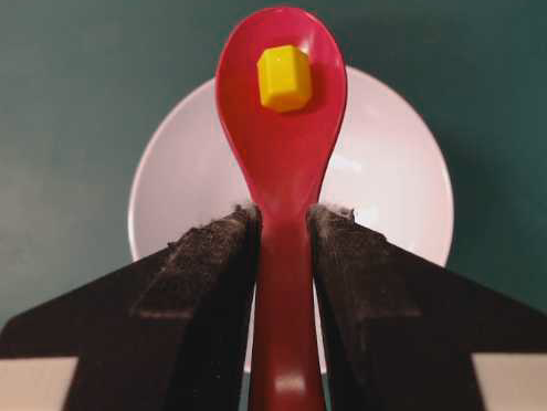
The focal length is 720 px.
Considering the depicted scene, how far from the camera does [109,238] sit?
0.42 m

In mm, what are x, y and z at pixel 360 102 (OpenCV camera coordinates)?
(45, -53, 365)

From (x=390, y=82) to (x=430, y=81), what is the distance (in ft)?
0.08

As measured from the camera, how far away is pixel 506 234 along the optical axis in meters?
0.39

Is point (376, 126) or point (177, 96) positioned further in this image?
point (177, 96)

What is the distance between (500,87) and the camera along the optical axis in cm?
41.2

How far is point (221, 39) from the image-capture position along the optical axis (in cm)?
44.1

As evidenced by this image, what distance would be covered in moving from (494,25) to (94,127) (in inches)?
9.74

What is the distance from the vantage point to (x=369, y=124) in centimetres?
37.4

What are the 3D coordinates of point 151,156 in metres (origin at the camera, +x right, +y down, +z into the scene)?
(-0.059, -0.024, 0.351)

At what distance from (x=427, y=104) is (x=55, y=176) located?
22.4 cm

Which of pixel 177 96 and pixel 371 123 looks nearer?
pixel 371 123

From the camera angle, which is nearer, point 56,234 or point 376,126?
point 376,126

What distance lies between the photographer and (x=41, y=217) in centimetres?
42.7

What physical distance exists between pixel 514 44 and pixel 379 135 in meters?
0.11

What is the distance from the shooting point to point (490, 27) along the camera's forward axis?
0.42 metres

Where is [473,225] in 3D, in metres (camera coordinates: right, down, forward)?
(0.111, 0.011, 0.394)

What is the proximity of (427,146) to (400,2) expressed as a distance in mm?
129

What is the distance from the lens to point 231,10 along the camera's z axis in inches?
17.53

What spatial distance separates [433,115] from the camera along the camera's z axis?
413mm

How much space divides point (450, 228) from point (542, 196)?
0.10 m
